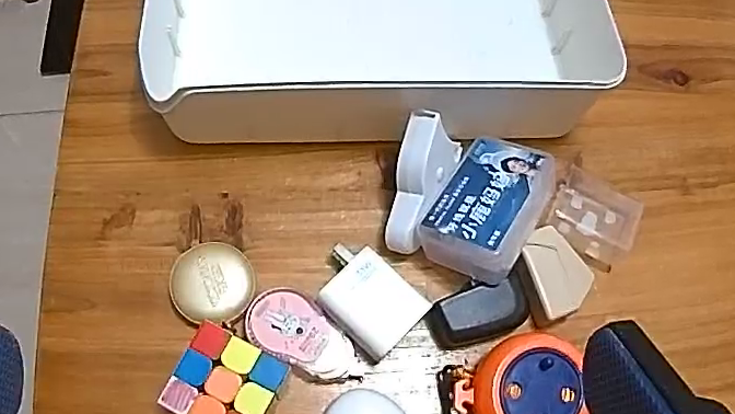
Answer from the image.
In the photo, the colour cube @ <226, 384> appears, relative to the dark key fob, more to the left.
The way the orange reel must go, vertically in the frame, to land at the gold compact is up.
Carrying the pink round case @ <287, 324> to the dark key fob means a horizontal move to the right in the frame.
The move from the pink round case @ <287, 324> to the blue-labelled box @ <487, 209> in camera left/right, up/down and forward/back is 12 centimetres to the right, 7 centimetres up and 0 centimetres forward.
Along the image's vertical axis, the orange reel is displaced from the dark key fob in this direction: down.
